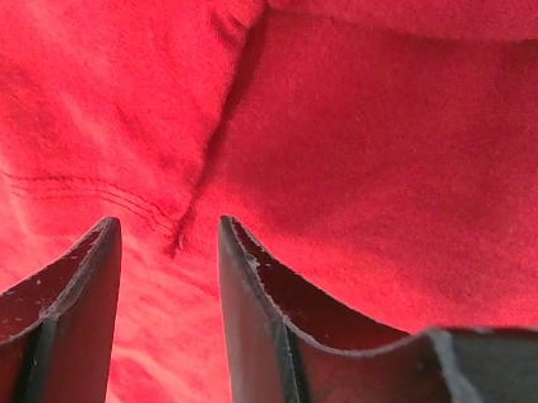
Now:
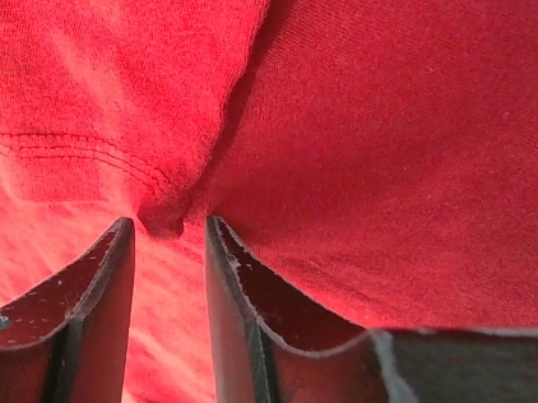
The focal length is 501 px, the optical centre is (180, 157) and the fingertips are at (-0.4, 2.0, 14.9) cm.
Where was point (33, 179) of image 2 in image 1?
[46, 216]
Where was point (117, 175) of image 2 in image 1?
[118, 210]
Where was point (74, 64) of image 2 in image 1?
[81, 119]
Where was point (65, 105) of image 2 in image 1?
[73, 153]
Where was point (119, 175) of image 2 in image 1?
[119, 210]
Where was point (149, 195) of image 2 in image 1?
[146, 226]
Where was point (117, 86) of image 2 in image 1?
[117, 136]
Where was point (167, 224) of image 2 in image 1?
[162, 250]
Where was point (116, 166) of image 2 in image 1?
[117, 203]
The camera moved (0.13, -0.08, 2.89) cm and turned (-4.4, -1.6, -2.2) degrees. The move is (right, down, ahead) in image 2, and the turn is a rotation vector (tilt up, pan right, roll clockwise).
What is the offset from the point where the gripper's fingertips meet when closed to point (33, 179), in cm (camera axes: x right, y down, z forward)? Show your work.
In image 1: (46, 216)
Lens distortion: small
Corrected for the turn = (46, 216) rotated by (4.4, 1.6, 2.2) degrees = (60, 172)
Parallax in x = 60 − 33 = 27 px
Pixels from centre = 60 − 180 = -120 px
Depth = (focal length × move right − pixels from centre × move ahead) / parallax = (501 × 0.13 − (-120) × 2.89) / 27 = (65.13 − (-346.8)) / 27 = 411.93 / 27 = 15.3 cm
Right of the camera = (x − centre x) × depth / focal length = (33 − 180) × 15.3 / 501 = -4.5 cm
Down from the camera = (y − centre y) × depth / focal length = (179 − 157) × 15.3 / 501 = 0.7 cm
From the fingertips = (right, down, depth) − fingertips = (-4.5, 0.7, 15.3) − (-0.4, 2.0, 14.9) = (-4.1, -1.3, 0.4) cm
Between the fingers? maybe
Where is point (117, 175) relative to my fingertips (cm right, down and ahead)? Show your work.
In image 1: (118, 210)
Lens distortion: small
Corrected for the turn = (118, 210) rotated by (4.4, 1.6, 2.2) degrees = (131, 169)
Parallax in x = 131 − 117 = 14 px
Pixels from centre = 131 − 180 = -49 px
Depth = (focal length × move right − pixels from centre × move ahead) / parallax = (501 × 0.13 − (-49) × 2.89) / 14 = (65.13 − (-141.61)) / 14 = 206.74 / 14 = 14.8 cm
Right of the camera = (x − centre x) × depth / focal length = (117 − 180) × 14.8 / 501 = -1.9 cm
Down from the camera = (y − centre y) × depth / focal length = (175 − 157) × 14.8 / 501 = 0.5 cm
From the fingertips = (right, down, depth) − fingertips = (-1.9, 0.5, 14.8) − (-0.4, 2.0, 14.9) = (-1.5, -1.5, -0.1) cm
Between the fingers? maybe
